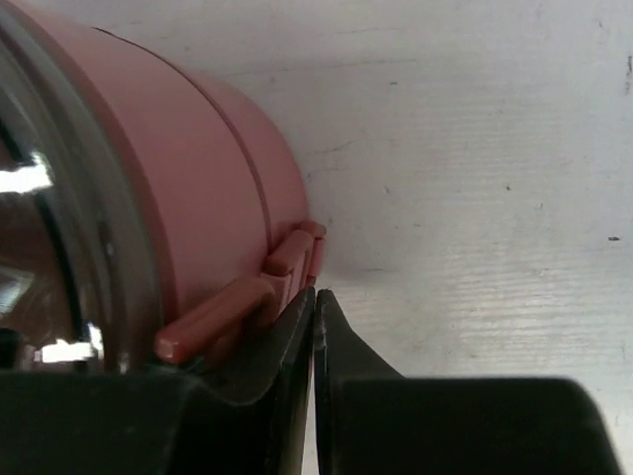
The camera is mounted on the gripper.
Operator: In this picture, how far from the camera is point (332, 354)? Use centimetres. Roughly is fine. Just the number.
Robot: 9
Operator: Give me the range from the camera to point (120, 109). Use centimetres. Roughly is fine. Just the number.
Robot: 9
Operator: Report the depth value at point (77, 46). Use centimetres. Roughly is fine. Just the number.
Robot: 9
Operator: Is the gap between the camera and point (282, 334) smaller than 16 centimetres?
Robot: yes
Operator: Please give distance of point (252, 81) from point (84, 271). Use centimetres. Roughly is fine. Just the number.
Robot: 16
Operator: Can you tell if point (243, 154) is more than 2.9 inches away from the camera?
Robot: yes
